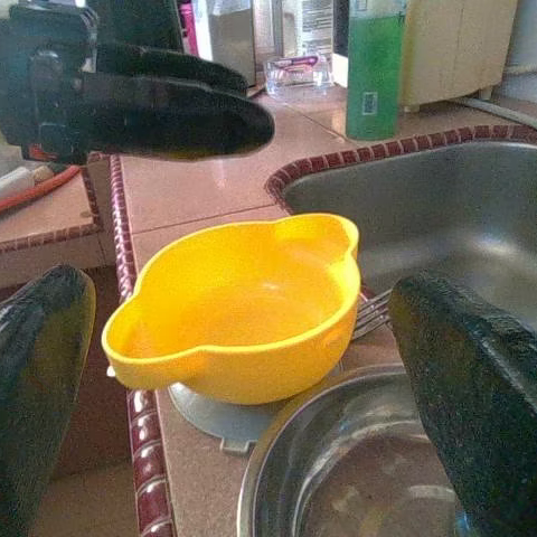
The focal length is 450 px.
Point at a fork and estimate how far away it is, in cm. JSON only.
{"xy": [374, 316], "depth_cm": 27.2}
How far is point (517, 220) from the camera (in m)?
0.523
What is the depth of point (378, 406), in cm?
20.0
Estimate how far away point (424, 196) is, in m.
0.545
